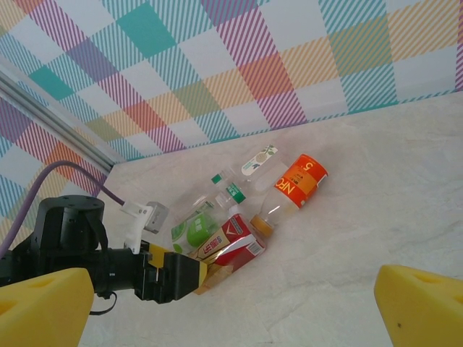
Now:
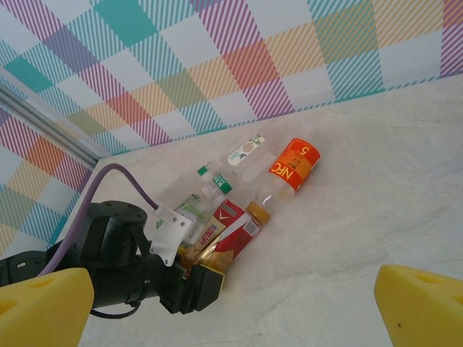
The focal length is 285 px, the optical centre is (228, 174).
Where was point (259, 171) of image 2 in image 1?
[272, 181]
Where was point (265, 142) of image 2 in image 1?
[278, 152]
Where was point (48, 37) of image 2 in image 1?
[72, 49]
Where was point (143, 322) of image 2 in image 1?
[156, 326]
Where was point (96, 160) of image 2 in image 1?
[111, 165]
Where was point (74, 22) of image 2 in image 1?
[97, 34]
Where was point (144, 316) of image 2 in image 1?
[156, 321]
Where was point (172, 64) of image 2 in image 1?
[189, 75]
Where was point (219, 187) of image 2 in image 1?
[233, 197]
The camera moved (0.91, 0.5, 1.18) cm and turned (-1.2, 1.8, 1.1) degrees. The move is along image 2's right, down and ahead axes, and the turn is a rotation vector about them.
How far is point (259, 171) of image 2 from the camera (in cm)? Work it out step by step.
Match in image 1: (272, 181)
Lens distortion: small
With the camera's turn undone = (272, 181) rotated by (1.2, -1.8, -1.1) degrees = (263, 174)
Disparity in x = 263 - 259 = 4 px, too small to triangulate
Estimated depth ≈ 54.5 cm
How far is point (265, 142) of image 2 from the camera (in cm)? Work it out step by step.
Match in image 1: (278, 152)
Lens distortion: small
With the camera's turn undone = (278, 152) rotated by (1.2, -1.8, -1.1) degrees = (268, 145)
Disparity in x = 268 - 265 = 3 px, too small to triangulate
Estimated depth ≈ 51.4 cm
